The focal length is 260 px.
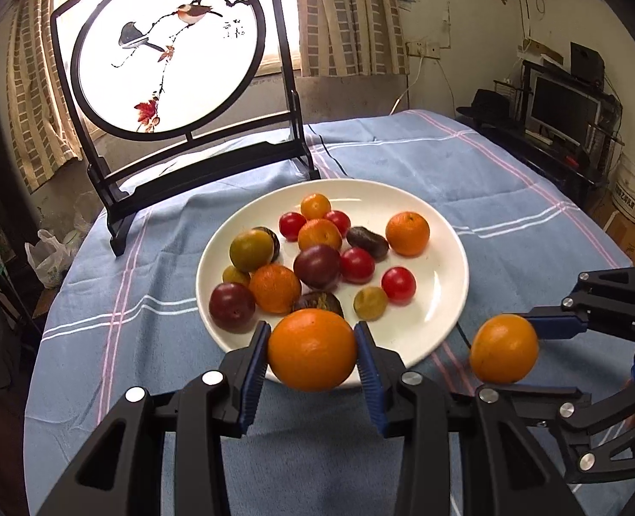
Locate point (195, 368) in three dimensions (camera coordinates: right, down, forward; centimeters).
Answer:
(-10.5, 9.5, 19.6)

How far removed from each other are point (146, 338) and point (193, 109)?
31.9 centimetres

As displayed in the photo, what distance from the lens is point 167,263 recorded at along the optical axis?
0.946ft

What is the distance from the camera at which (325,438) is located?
15.1 centimetres

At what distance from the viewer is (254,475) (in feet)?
0.43

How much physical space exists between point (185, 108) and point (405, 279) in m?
0.37

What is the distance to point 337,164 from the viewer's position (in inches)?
17.44

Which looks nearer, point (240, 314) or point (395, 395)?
point (395, 395)

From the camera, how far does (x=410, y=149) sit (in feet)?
1.54

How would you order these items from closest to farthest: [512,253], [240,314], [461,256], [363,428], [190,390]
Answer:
1. [190,390]
2. [363,428]
3. [240,314]
4. [461,256]
5. [512,253]

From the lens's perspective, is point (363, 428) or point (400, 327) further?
point (400, 327)

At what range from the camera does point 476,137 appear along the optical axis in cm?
48.0

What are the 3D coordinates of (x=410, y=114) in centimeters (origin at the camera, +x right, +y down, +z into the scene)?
(26.3, -40.4, 63.2)

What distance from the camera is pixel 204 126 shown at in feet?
3.01

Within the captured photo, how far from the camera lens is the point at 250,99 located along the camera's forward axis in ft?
2.94

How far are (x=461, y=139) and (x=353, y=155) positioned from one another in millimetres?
266

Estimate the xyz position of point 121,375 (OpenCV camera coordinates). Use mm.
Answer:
(-193, 115, 186)

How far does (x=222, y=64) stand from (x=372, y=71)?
73.6cm

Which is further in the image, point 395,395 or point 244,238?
point 244,238

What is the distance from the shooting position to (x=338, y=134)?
0.55 m

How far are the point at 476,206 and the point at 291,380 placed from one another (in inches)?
13.96

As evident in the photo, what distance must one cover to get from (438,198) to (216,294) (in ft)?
1.04

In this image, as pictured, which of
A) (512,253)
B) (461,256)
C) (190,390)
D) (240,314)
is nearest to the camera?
(190,390)
